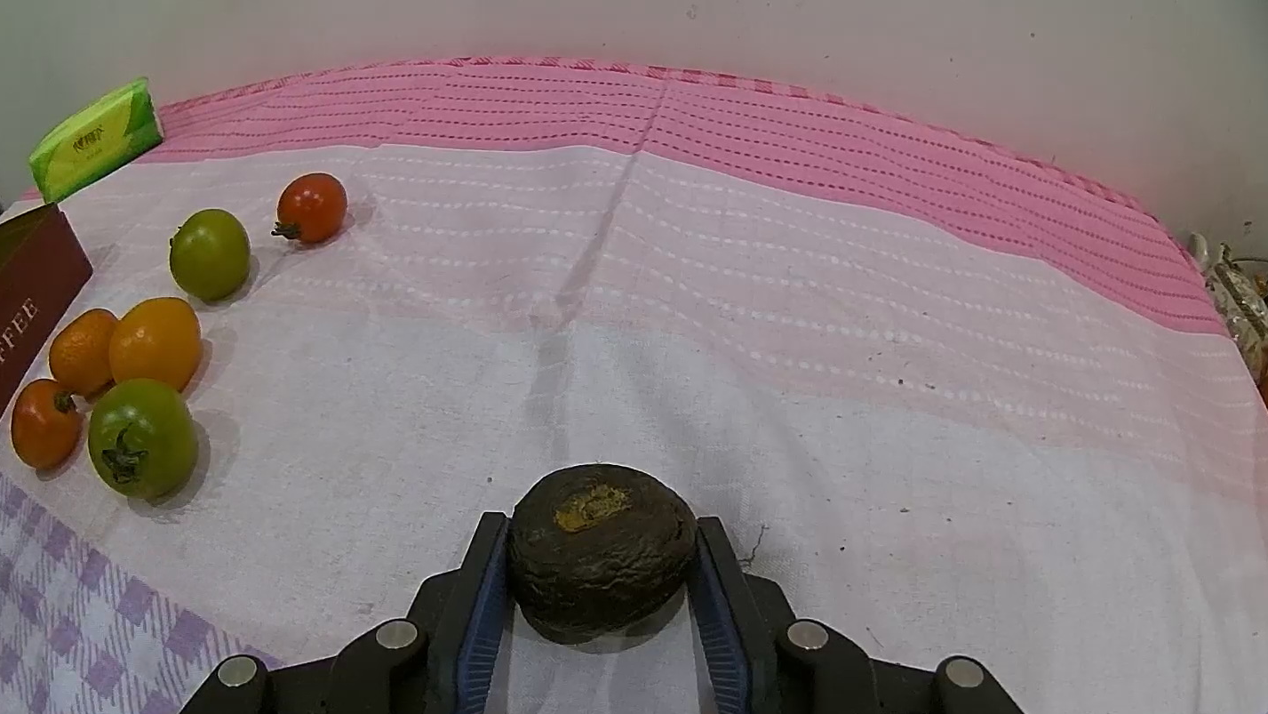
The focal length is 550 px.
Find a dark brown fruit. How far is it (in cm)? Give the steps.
Pixel: (600, 539)
Endpoints: (508, 553), (693, 553)
Size in pixels = 693 - 508 = 185 px
Real size: about 3.6 cm
Depth = focal length * real size / size in pixels = 550 * 3.6 / 185 = 10.7 cm
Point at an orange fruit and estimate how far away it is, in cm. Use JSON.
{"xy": [155, 342], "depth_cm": 13.7}
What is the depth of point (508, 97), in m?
0.306
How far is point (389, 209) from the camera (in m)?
0.221
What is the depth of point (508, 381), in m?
0.158
